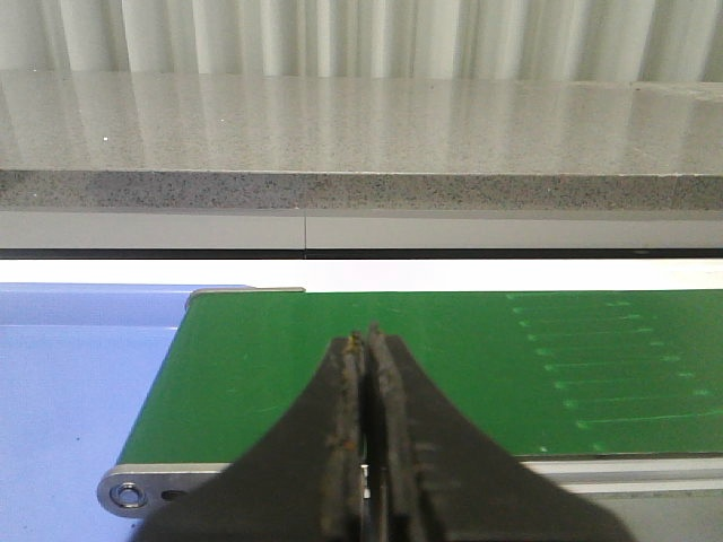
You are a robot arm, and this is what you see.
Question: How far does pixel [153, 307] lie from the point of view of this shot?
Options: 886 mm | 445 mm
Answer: 445 mm

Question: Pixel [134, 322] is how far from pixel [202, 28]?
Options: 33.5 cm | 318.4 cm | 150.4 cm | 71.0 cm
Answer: 71.0 cm

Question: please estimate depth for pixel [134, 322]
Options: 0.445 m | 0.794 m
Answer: 0.445 m

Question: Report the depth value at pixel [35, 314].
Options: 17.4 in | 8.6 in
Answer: 17.4 in

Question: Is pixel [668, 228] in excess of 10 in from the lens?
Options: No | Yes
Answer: Yes

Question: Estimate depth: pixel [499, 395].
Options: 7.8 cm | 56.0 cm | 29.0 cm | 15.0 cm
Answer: 29.0 cm

